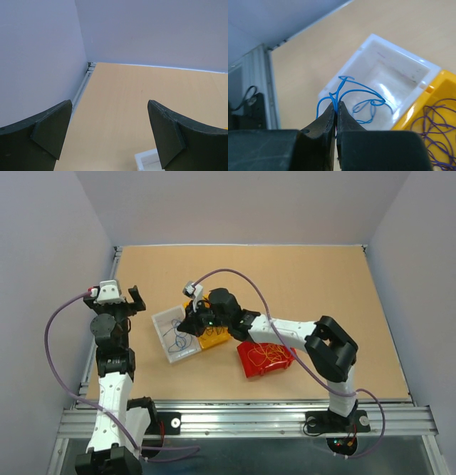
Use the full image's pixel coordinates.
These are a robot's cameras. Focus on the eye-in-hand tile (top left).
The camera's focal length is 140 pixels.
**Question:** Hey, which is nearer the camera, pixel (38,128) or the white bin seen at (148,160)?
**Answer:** pixel (38,128)

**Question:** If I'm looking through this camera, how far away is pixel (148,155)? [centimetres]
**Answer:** 29.1

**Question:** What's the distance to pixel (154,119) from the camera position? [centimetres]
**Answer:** 12.9

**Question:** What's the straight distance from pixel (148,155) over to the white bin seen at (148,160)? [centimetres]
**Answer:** 3.5

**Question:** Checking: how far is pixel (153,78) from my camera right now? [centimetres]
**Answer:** 57.3

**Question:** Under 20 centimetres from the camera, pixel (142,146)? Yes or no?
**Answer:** no

